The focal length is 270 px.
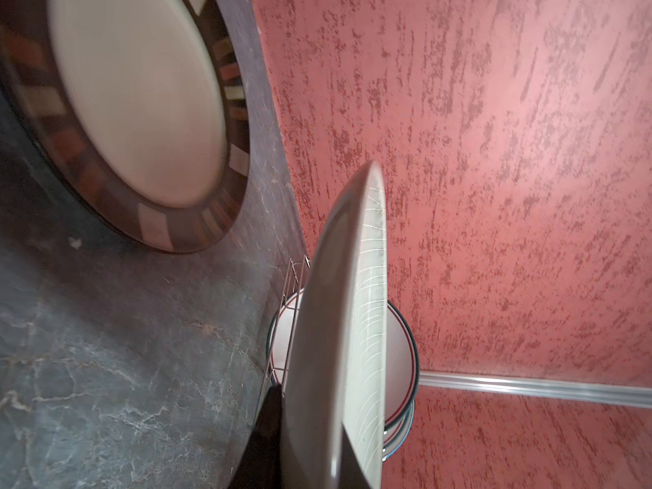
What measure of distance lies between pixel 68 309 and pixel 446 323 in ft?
2.715

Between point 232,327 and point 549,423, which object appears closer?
point 232,327

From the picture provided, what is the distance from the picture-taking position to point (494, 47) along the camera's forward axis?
414 millimetres

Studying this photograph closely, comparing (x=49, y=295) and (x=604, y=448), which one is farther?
(x=604, y=448)

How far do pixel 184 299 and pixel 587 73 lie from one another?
58.7cm

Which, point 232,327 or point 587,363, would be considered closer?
point 232,327

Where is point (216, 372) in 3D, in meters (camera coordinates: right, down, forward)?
(-0.115, 0.124, 0.274)

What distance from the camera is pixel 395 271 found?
69.9 centimetres

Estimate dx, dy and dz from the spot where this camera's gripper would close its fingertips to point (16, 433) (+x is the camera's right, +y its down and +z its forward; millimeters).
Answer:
(-133, 32, 19)

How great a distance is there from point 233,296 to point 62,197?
0.197 meters

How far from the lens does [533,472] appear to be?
0.788m

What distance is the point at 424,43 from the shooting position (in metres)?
0.418

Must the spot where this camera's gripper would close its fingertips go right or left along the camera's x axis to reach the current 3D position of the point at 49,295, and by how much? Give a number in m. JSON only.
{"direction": "left", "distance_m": 0.132}

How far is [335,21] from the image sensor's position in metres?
0.411

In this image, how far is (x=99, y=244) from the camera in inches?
6.05

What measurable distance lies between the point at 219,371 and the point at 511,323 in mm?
760

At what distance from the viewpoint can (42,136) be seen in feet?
0.342

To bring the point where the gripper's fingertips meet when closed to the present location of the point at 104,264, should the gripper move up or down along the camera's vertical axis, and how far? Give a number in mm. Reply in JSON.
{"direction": "up", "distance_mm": 39}

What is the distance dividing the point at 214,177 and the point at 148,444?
0.682 feet

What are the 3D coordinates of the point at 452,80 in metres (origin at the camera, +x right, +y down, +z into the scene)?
(0.191, -0.235, 0.443)

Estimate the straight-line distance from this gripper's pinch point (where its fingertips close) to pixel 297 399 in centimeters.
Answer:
3.0

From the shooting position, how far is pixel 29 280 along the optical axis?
0.119m

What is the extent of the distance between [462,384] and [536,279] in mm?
458

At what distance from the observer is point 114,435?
0.530 feet

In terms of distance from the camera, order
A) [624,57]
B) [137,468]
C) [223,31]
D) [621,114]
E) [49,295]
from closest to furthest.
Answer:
[49,295], [137,468], [223,31], [624,57], [621,114]

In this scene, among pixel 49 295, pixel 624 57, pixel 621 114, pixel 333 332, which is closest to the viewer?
pixel 333 332

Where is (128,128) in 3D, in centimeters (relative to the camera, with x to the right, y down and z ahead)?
(-12.6, -6.9, 16.2)
